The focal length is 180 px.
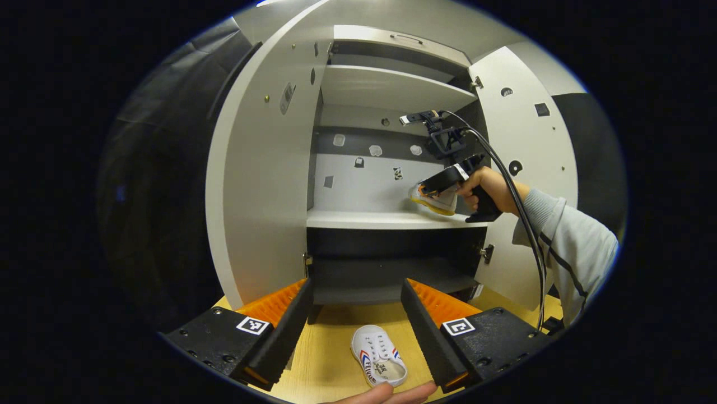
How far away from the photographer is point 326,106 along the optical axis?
1.747ft

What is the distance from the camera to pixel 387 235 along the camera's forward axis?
580 millimetres

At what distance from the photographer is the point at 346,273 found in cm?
43.5

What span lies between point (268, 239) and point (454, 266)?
52.3cm

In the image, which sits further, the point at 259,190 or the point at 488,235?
the point at 488,235

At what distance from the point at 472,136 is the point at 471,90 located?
19.0 cm

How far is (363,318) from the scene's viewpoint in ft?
1.235

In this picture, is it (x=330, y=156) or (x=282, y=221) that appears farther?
(x=330, y=156)

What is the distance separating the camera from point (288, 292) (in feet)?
0.386

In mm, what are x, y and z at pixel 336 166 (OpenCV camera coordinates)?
(-70, -137, 568)

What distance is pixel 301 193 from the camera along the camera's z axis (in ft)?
0.903

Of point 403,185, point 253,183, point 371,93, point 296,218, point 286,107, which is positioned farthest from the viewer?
point 403,185

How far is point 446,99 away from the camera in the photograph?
42.4 cm

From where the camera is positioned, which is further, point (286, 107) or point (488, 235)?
point (488, 235)

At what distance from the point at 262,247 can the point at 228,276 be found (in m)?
0.052

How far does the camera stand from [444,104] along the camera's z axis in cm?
46.4

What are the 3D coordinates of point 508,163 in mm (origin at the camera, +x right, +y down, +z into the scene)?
(350, -108, 295)

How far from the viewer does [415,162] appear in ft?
1.955

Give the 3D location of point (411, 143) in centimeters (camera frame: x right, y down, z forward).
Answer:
(19.4, -24.3, 58.6)

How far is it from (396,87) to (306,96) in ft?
1.122

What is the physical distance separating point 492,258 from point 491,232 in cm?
7.5

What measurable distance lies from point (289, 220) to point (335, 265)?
1.046 feet

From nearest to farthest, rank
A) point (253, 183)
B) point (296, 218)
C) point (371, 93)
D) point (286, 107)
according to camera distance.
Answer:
point (253, 183) → point (286, 107) → point (296, 218) → point (371, 93)
